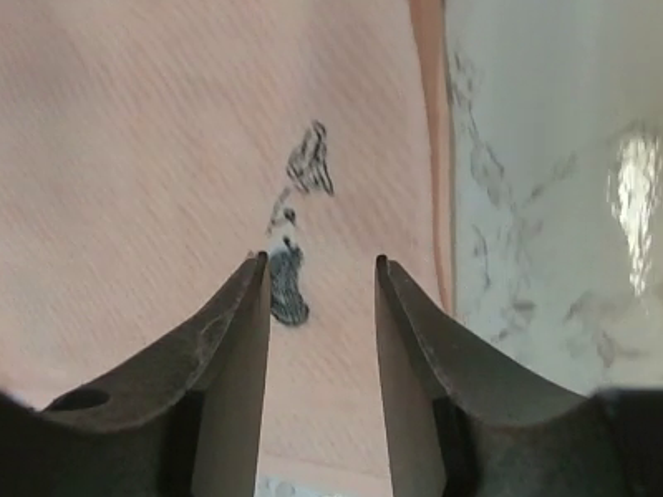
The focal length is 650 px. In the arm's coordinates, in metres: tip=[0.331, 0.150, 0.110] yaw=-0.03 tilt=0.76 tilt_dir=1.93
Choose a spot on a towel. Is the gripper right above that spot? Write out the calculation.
Towel: pixel (133, 83)
Where the gripper would land: (414, 195)
Offset right in the image ≈ -0.122 m
Offset up in the image ≈ 0.042 m
Image right, in the arm's axes = (cos(yaw), sin(yaw)) = (cos(-0.03), sin(-0.03)) = (1.000, -0.030)
Image up, in the arm's axes = (-sin(yaw), cos(yaw)) = (0.030, 1.000)
Move = offset right × image right + offset up × image up = -0.122 × (1.000, -0.030) + 0.042 × (0.030, 1.000) = (-0.121, 0.046) m
New position = tip + move = (0.331, 0.150) + (-0.121, 0.046) = (0.210, 0.196) m
Length of the move = √((-0.121)² + 0.046²) = 0.129 m
Lined up (within 0.02 m)? 0.129 ≥ 0.02, so no
